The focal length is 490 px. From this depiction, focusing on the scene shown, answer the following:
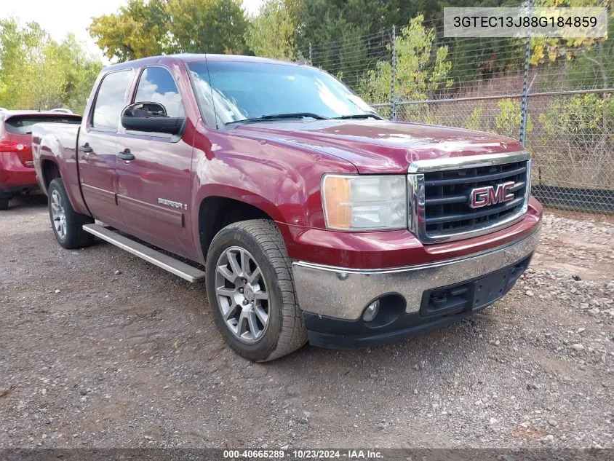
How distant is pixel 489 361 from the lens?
2979 millimetres

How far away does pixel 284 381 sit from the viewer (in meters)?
2.82

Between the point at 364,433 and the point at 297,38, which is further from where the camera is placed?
the point at 297,38

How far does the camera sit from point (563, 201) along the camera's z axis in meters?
6.79

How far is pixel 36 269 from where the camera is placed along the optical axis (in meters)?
4.92

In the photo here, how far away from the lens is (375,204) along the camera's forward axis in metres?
2.36

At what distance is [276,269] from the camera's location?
260 centimetres

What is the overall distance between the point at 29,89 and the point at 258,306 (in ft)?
129

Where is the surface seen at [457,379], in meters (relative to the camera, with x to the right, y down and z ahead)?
(0.85, 0.85, 2.80)

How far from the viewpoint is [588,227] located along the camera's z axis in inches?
232

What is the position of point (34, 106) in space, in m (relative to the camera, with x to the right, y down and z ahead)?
(-20.30, -9.21, 36.67)

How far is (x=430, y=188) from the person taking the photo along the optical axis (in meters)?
2.44

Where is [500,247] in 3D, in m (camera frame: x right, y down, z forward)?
(1.07, 0.10, 2.71)

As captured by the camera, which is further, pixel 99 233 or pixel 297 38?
pixel 297 38

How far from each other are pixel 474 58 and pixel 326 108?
12124 millimetres

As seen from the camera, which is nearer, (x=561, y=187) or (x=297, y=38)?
(x=561, y=187)

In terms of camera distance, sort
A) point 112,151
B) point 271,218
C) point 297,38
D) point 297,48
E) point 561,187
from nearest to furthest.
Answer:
1. point 271,218
2. point 112,151
3. point 561,187
4. point 297,48
5. point 297,38

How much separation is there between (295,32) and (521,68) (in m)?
14.6

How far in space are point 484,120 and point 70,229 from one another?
6.69 m

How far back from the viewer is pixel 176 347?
10.7ft

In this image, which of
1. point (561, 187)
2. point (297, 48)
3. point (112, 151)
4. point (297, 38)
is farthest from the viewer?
point (297, 38)

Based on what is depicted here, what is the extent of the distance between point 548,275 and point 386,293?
104 inches

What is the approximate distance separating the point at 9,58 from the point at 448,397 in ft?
153
